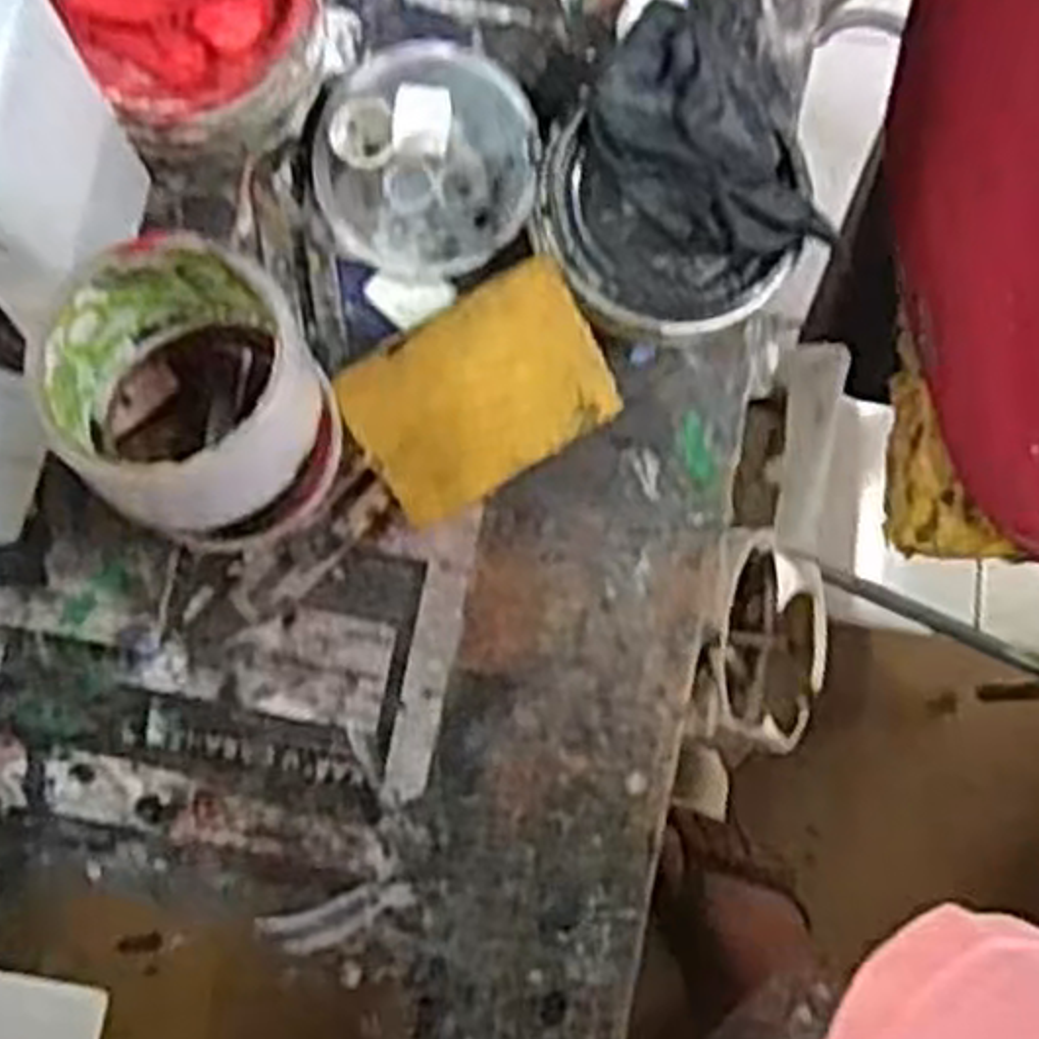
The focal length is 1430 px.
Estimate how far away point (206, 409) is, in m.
0.46
